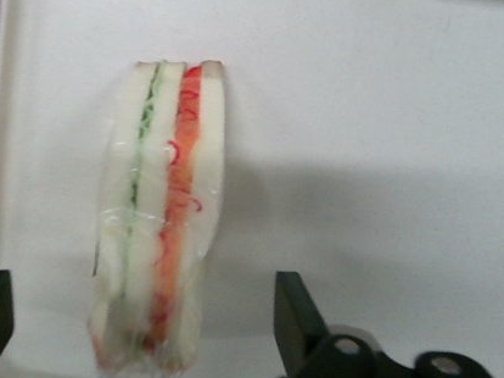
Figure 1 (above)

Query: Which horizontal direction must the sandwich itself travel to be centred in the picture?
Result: right
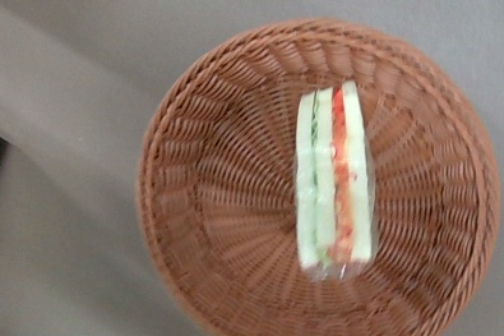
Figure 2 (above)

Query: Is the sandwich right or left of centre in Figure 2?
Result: right
